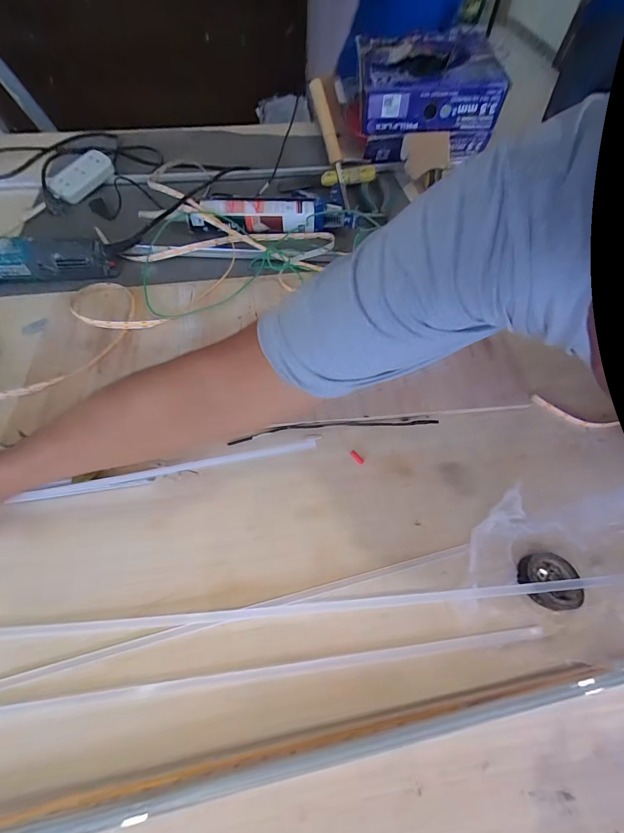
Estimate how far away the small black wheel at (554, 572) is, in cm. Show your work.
Endpoints: (516, 578), (579, 578)
Real size ~ 6.2 cm
Apparent size = 579 - 516 = 63 px
Focal length ~ 350 px
Depth = focal length * real size / apparent size = 350 * 6.2 / 63 = 34.4 cm
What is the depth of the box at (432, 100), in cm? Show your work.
Endpoints: (358, 88), (509, 88)
Real size ~ 31.9 cm
Apparent size = 509 - 358 = 151 px
Depth = focal length * real size / apparent size = 350 * 31.9 / 151 = 73.9 cm
